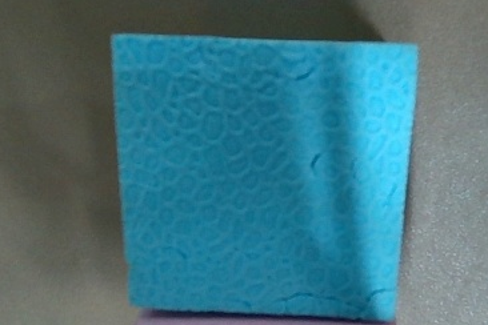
[request] Can I get the width of the light blue block at (x=263, y=149)? I need it in inches. Tell me briefly.
[reply] The real width of the light blue block at (x=263, y=149) is roughly 2.3 in.
